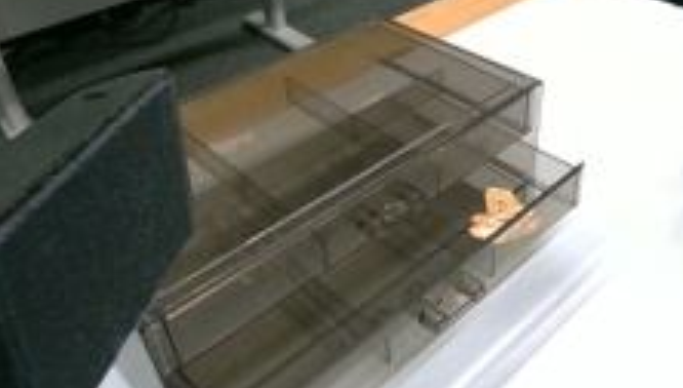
the box at pixel (364, 220) depth (from camera) ... 30.9 cm
shallower of the spot at pixel (204, 26) and the spot at pixel (632, 352) ... The spot at pixel (632, 352)
depth at the spot at pixel (201, 149) ... 37.8 cm
Euclidean distance the box at pixel (364, 220) to the spot at pixel (407, 140) ... 7.4 cm
3D dist the spot at pixel (416, 257) to the spot at pixel (632, 352) ... 12.3 cm
the spot at pixel (127, 207) vs the spot at pixel (416, 257) closest ... The spot at pixel (127, 207)
the spot at pixel (438, 266) depth ... 35.4 cm
